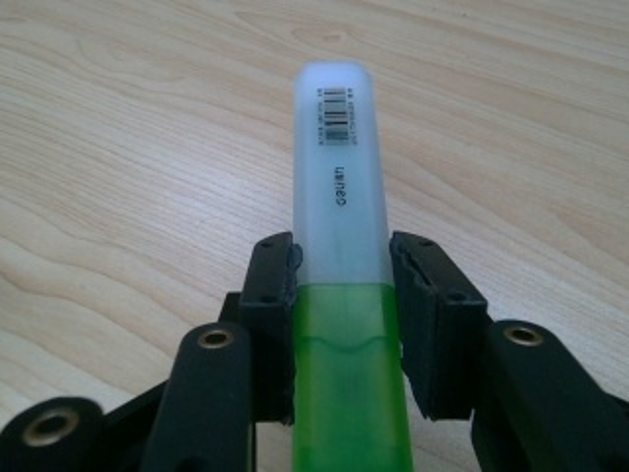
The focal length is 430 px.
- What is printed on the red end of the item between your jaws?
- No end of it is red; the printed barcode and text are on the whitish part, and the other part is green.
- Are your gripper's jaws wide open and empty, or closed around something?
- The jaws are closed around an object.
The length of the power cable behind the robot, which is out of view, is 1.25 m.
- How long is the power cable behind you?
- 1.25 m
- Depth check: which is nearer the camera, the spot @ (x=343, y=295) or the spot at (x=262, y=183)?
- The spot @ (x=343, y=295) is the nearer one.
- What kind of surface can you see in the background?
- It is a light surface with a wood-grain pattern.
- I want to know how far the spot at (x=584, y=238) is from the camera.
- Around 16.9 cm.
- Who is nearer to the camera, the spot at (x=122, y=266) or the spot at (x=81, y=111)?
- The spot at (x=122, y=266) is in front.
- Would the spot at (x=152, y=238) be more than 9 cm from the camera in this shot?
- Yes
